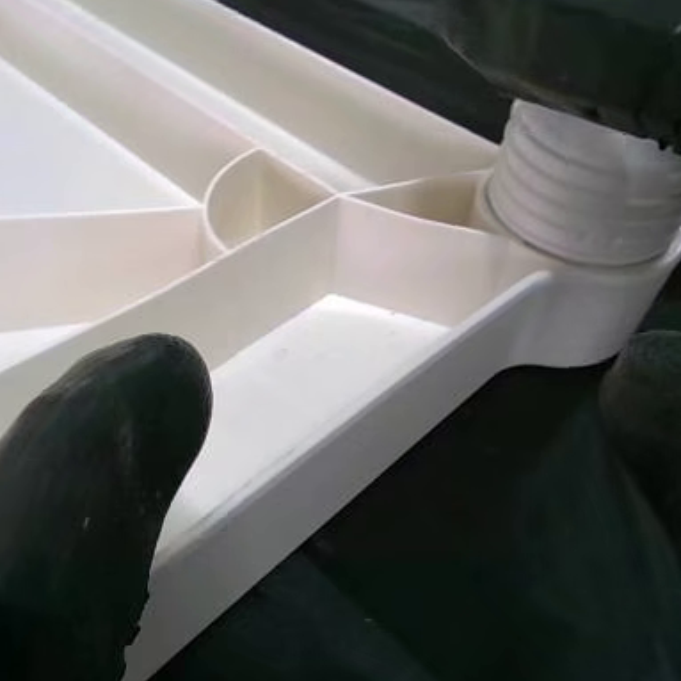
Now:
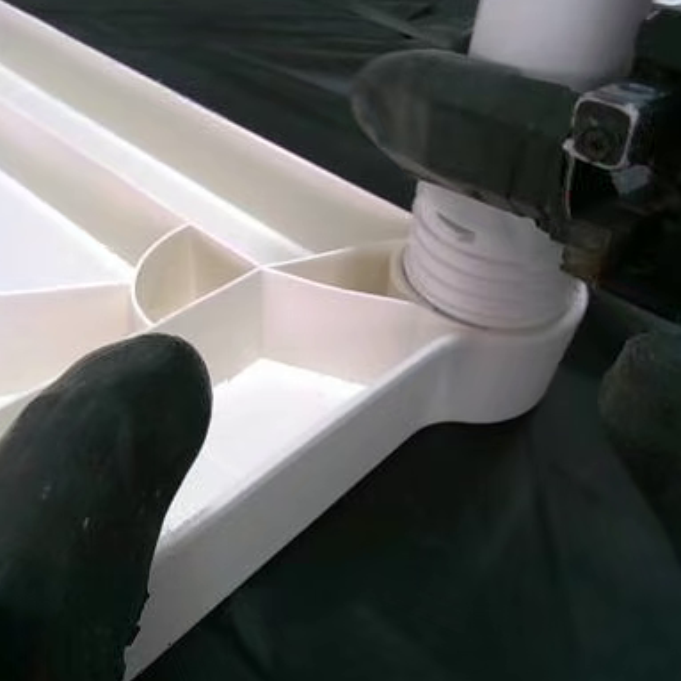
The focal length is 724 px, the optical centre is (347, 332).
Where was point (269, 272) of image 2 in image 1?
[346, 201]
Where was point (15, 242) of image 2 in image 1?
[67, 167]
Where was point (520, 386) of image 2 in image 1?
[609, 330]
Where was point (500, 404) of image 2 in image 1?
[591, 346]
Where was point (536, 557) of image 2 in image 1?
[623, 510]
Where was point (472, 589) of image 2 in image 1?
[557, 541]
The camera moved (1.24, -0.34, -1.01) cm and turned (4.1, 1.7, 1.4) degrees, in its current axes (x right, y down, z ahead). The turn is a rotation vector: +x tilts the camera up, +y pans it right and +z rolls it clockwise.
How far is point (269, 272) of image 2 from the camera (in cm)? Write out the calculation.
Same point in image 1: (346, 201)
Lens distortion: small
With the camera's turn undone = (346, 201) rotated by (-4.1, -1.7, -1.4) degrees = (322, 254)
Parallax in x = 322 - 269 = 53 px
Pixels from centre = 322 - 347 = -25 px
Depth = (focal length * move right - pixels from centre * move ahead) / parallax = (724 * 1.24 - (-25) * (-1.01)) / 53 = (897.76 - 25.25) / 53 = 872.51 / 53 = 16.5 cm
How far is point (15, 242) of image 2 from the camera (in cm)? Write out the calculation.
Same point in image 1: (67, 167)
Lens distortion: small
With the camera's turn undone = (67, 167) rotated by (-4.1, -1.7, -1.4) degrees = (43, 226)
Parallax in x = 43 - 15 = 28 px
Pixels from centre = 43 - 347 = -304 px
Depth = (focal length * move right - pixels from centre * move ahead) / parallax = (724 * 1.24 - (-304) * (-1.01)) / 28 = (897.76 - 307.04) / 28 = 590.72 / 28 = 21.1 cm
